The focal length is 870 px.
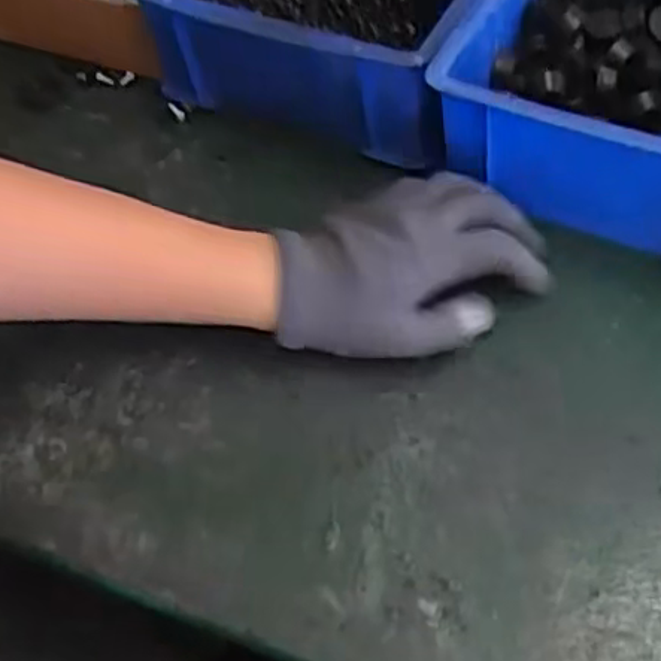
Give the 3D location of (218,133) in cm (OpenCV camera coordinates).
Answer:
(-6.9, -12.4, 58.3)

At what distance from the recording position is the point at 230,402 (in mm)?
459

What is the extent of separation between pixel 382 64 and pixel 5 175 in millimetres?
201

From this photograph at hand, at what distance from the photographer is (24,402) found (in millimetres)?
475

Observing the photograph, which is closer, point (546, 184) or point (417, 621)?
point (417, 621)

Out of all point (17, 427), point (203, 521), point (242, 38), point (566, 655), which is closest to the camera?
point (566, 655)

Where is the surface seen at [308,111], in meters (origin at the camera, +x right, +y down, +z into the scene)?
(-0.012, -0.133, 0.556)

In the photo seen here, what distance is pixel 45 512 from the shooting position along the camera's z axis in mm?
435

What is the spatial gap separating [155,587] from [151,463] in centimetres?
6.6

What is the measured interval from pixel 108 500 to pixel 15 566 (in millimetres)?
160

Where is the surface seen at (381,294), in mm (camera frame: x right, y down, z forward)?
(27, -17, 444)

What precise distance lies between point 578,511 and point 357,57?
0.270 m

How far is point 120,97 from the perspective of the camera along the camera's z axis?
2.024ft

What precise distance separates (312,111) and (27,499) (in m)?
0.281

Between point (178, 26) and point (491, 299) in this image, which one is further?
point (178, 26)

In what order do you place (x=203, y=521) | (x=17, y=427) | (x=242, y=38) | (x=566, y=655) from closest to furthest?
(x=566, y=655) < (x=203, y=521) < (x=17, y=427) < (x=242, y=38)

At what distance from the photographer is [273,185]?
1.801ft

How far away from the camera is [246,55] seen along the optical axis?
53.6 centimetres

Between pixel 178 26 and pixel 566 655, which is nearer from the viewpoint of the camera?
pixel 566 655

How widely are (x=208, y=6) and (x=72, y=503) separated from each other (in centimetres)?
28.9

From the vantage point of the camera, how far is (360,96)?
0.518 meters

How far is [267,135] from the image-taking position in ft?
1.883

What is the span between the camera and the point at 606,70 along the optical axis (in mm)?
519
